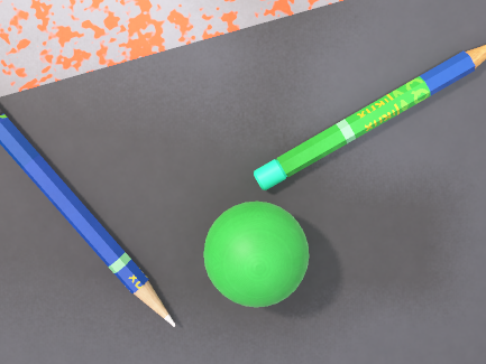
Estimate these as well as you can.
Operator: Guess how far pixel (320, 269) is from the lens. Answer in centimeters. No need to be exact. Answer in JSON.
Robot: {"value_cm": 31}
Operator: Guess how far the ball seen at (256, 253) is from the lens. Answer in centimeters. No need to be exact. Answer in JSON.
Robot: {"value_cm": 27}
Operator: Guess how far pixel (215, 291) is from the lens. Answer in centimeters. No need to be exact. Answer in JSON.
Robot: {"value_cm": 31}
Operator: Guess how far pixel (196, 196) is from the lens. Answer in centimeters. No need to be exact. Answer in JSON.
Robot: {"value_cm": 31}
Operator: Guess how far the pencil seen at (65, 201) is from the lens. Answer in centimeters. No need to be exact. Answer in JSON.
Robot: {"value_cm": 30}
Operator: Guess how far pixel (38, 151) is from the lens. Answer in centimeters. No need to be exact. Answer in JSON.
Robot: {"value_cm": 30}
